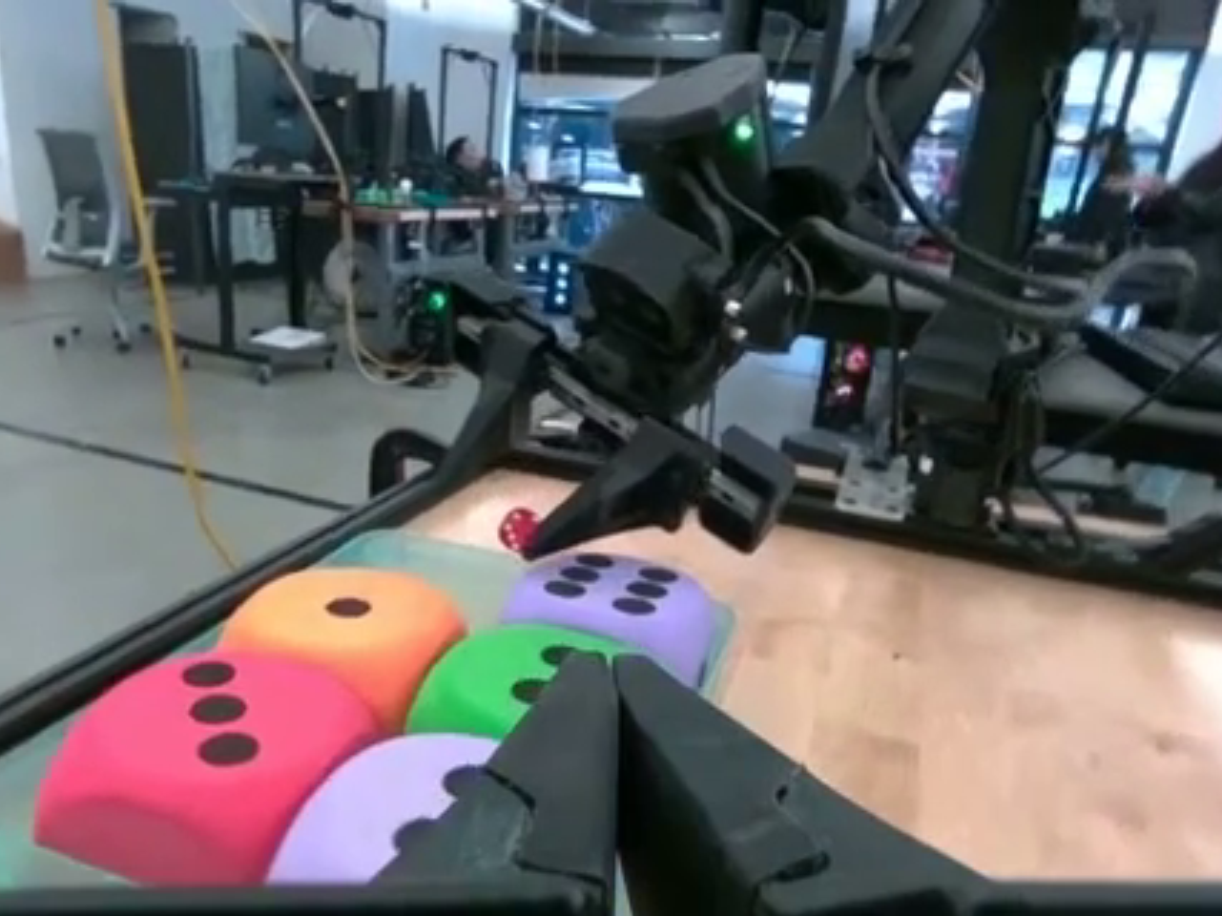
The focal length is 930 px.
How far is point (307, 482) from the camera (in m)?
3.363
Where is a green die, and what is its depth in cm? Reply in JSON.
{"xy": [487, 682], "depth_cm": 30.8}
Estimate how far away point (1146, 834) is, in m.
0.395
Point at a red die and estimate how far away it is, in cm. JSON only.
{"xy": [201, 754], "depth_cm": 26.4}
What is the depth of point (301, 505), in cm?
315.4
